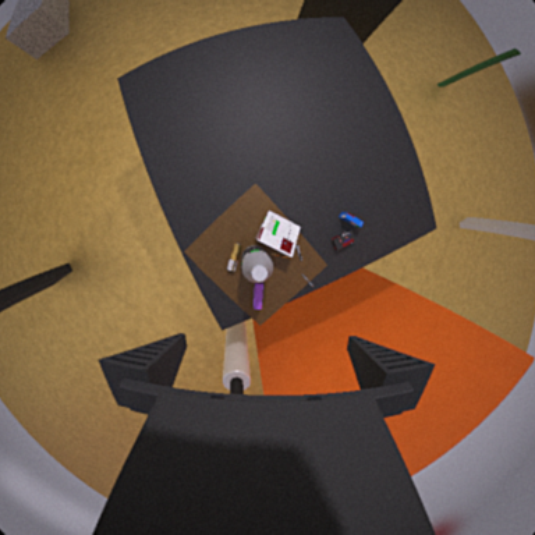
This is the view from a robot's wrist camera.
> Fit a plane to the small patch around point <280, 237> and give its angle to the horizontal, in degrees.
39 deg.
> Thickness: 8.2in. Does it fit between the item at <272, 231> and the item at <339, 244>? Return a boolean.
False
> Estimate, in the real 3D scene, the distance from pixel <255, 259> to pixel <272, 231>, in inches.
4.7in.
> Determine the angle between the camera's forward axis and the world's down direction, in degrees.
14 deg.
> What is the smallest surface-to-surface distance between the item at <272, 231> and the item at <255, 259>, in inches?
0.7in.
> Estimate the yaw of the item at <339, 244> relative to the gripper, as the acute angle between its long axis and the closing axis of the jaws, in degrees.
27 deg.
